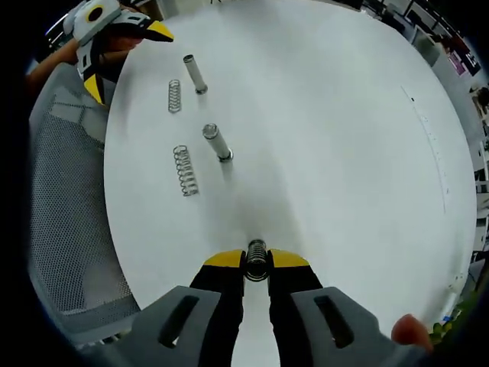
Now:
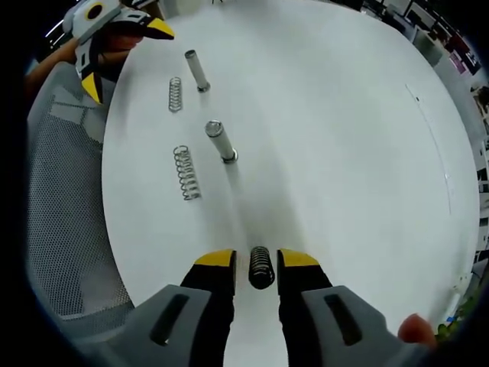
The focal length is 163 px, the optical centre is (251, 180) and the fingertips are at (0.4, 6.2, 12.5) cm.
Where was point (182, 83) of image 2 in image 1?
[180, 85]
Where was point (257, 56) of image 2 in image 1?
[254, 59]
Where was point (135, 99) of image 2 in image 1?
[136, 99]
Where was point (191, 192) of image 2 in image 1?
[189, 189]
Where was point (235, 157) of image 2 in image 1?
[231, 156]
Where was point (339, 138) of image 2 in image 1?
[332, 139]
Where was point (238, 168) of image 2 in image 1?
[233, 166]
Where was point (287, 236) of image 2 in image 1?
[284, 232]
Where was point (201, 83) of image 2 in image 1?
[199, 86]
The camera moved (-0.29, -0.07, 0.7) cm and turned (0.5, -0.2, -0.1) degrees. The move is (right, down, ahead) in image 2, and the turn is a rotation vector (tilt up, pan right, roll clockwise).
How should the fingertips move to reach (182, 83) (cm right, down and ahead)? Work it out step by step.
In image 1: (180, 85)
Lens distortion: too large to triangulate
Estimated depth ≈ 17.5 cm
Right of the camera ≈ -9.3 cm
Down from the camera ≈ -13.0 cm
From the fingertips = (right, down, depth) - fingertips = (-9.3, -13.0, 17.5) - (0.4, 6.2, 12.5) = (-9.7, -19.2, 5.0) cm
If I closed now, would that point be between the fingertips? no
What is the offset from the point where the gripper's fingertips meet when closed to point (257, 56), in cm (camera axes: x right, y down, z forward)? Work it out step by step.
In image 1: (254, 59)
Lens distortion: too large to triangulate
Estimated depth ≈ 17.9 cm
Right of the camera ≈ 0.9 cm
Down from the camera ≈ -17.3 cm
From the fingertips = (right, down, depth) - fingertips = (0.9, -17.3, 17.9) - (0.4, 6.2, 12.5) = (0.5, -23.5, 5.4) cm
If I closed now, would that point be between the fingertips? no
